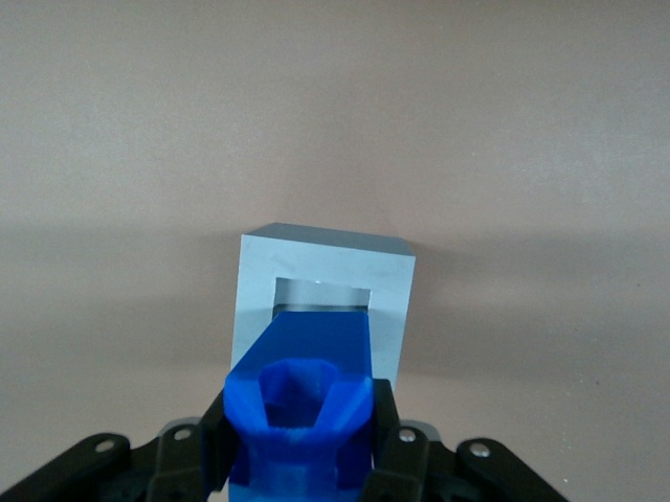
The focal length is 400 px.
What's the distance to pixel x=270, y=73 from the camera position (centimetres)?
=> Depth: 27.1 centimetres.
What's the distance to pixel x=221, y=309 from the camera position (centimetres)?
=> Depth: 29.7 centimetres.
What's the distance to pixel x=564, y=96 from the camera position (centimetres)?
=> Depth: 26.7 centimetres.
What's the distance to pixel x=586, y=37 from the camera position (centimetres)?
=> Depth: 26.1 centimetres.
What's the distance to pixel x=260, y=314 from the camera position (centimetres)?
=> Depth: 21.2 centimetres.
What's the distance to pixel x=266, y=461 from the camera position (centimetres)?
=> Depth: 10.8 centimetres.
